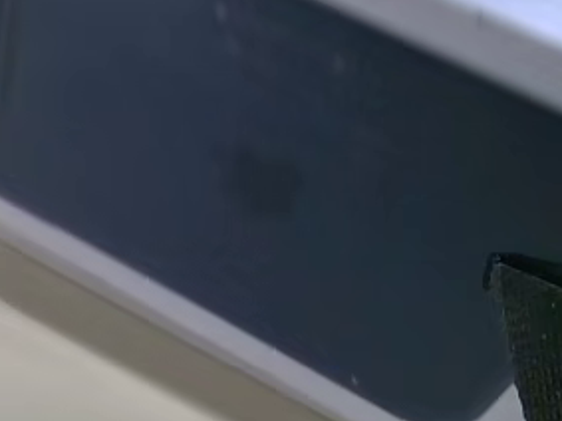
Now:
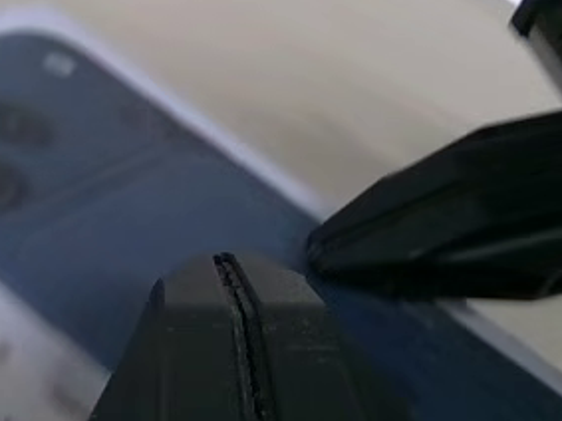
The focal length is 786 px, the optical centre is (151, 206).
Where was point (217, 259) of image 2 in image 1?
on the gripper
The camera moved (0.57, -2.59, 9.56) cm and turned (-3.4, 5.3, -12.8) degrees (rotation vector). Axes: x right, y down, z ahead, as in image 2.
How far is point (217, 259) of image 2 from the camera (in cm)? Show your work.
Same point in image 1: it moves with the camera, so can't triangulate
Depth by eye ≈ 9.0 cm
